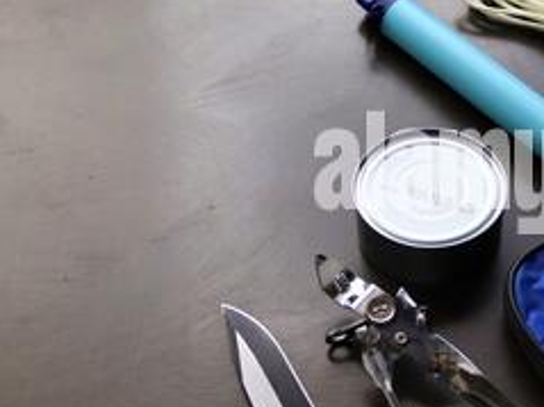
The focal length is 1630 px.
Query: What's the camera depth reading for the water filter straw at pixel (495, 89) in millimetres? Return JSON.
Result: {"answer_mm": 1003}
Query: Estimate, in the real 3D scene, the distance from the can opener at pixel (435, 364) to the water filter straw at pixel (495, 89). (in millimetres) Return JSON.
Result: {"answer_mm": 193}
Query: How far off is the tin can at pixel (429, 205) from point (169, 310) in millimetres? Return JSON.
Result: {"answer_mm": 162}
